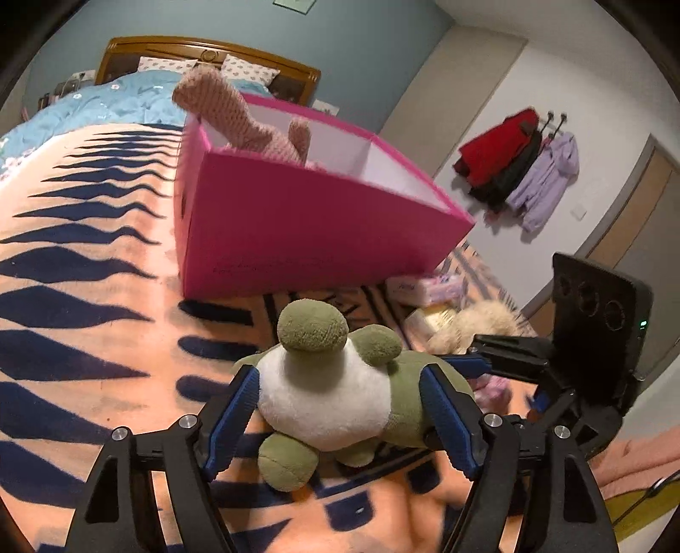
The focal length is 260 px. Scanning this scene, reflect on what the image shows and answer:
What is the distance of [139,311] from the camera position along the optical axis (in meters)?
0.13

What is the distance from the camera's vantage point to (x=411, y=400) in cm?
11.6

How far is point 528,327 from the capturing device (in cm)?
47.3

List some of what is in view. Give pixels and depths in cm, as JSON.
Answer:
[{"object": "pink knitted plush", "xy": [230, 115], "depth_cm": 12.6}, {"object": "green frog plush", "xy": [323, 383], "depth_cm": 11.0}, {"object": "open pink box", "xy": [306, 230], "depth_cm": 16.4}]

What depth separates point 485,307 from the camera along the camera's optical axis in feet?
0.77

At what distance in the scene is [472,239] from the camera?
1590mm

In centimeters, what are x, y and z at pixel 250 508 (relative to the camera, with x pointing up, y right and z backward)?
(-10.4, -4.6, -9.4)

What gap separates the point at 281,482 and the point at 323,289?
168 mm

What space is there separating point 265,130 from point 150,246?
128 millimetres

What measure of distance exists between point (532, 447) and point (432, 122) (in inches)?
92.40

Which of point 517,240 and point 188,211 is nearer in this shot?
point 188,211

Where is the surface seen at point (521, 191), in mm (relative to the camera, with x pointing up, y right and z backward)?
(631, 1048, -1160)

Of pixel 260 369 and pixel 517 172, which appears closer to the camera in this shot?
pixel 260 369

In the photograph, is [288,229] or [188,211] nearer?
[188,211]

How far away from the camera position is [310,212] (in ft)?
0.50

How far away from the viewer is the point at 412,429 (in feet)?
0.38

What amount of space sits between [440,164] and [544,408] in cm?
203.3

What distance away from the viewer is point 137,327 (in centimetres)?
12.5
